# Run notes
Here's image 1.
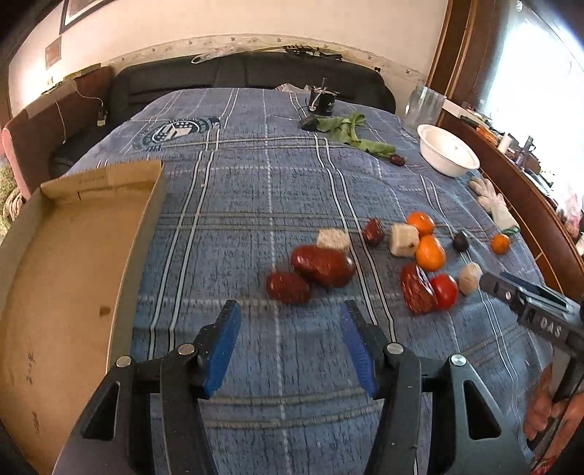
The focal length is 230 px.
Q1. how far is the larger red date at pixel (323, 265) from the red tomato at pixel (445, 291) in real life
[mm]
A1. 106 mm

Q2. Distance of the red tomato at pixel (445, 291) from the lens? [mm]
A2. 149 mm

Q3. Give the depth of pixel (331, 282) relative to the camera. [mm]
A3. 150 mm

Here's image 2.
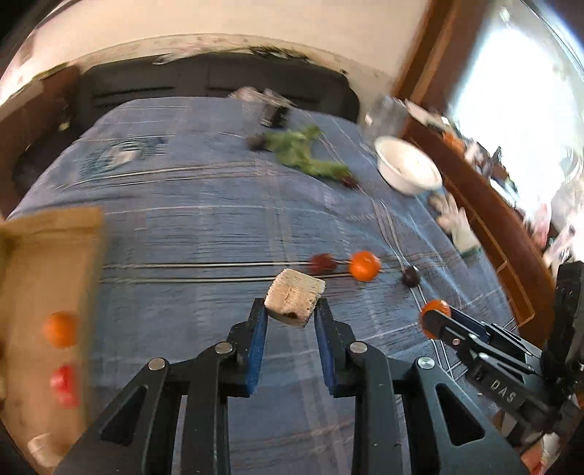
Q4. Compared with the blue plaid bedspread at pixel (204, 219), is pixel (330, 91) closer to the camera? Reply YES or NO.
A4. NO

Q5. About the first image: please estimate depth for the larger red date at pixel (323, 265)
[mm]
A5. 150 mm

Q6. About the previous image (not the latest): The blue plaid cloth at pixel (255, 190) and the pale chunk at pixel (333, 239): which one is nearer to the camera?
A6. the pale chunk

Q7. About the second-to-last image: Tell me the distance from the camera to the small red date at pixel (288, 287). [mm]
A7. 143 mm

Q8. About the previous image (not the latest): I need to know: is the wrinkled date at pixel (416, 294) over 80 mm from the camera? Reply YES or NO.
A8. YES

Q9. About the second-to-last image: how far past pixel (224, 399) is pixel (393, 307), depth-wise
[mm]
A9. 55 mm

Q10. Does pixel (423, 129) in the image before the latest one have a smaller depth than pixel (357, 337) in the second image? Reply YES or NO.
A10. NO

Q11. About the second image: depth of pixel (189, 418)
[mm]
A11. 44 mm

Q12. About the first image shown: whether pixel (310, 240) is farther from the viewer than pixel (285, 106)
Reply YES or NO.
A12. NO

